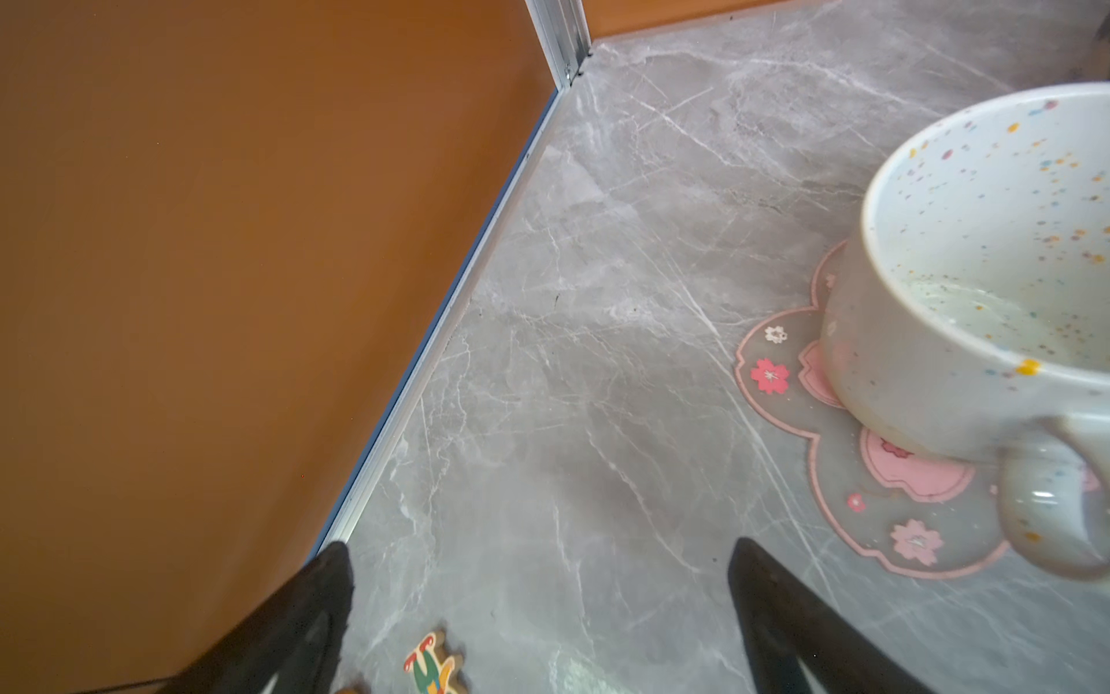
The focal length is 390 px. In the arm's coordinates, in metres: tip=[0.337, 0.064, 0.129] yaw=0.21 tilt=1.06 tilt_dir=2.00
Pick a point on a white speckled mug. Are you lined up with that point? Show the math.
White speckled mug: at (911, 314)
Where the gripper would land if it went straight down: (630, 578)
Offset right in the image ≈ 0.101 m
Offset up in the image ≈ 0.054 m
Image right, in the arm's axes = (cos(yaw), sin(yaw)) = (cos(0.21), sin(0.21)) = (0.978, 0.208)
Image up, in the arm's axes = (-sin(yaw), cos(yaw)) = (-0.208, 0.978)
Move = offset right * image right + offset up * image up = 0.101 * (0.978, 0.208) + 0.054 * (-0.208, 0.978) = (0.088, 0.074) m
Goal = tip + move = (0.337, 0.064) + (0.088, 0.074) = (0.425, 0.138) m
Distance to move = sqrt(0.088^2 + 0.074^2) = 0.115 m
Lined up (within 0.02 m)? 0.115 >= 0.02, so no
